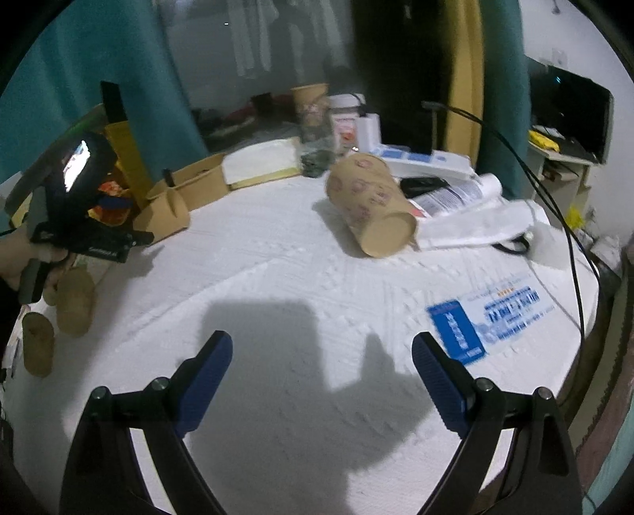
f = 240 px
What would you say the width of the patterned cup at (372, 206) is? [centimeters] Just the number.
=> 5.8
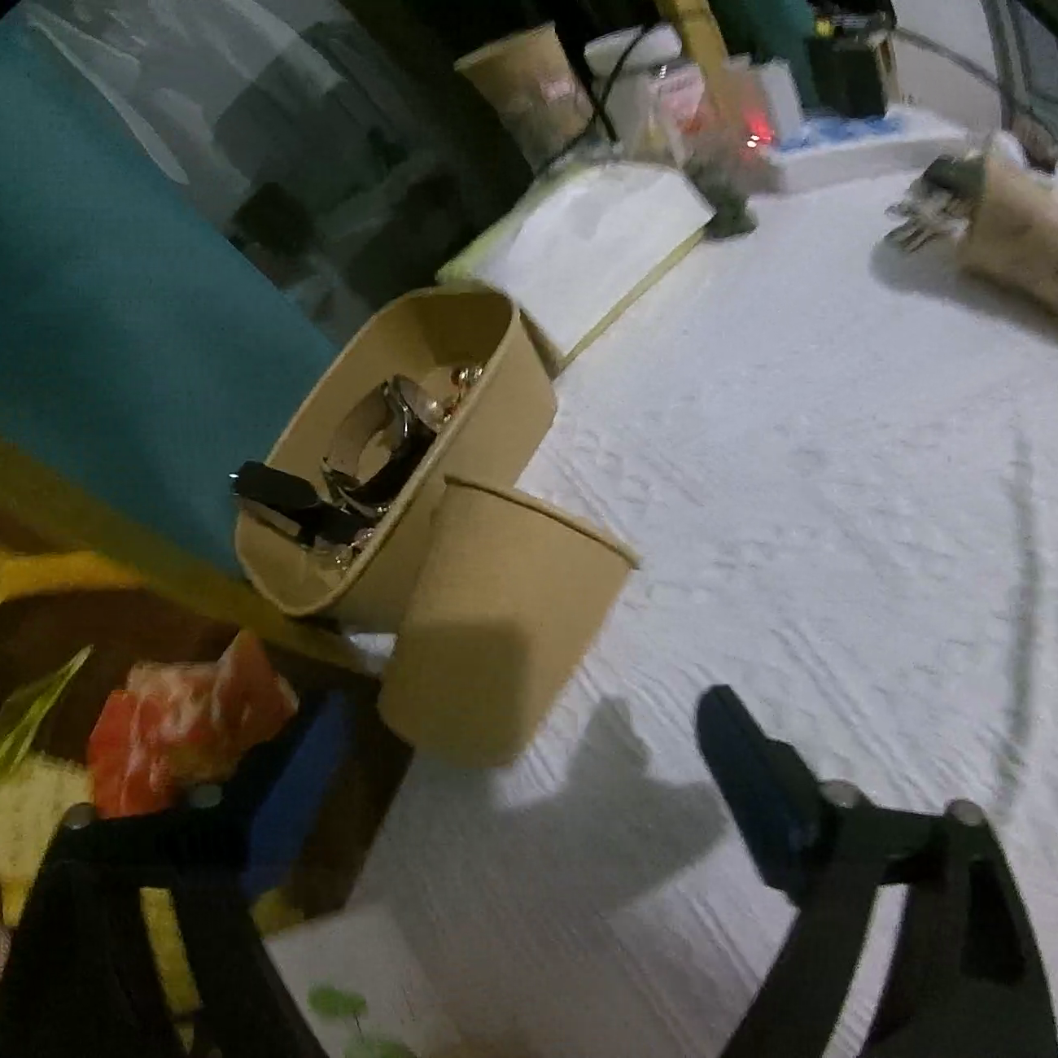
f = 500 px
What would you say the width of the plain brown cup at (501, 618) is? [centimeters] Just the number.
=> 6.2
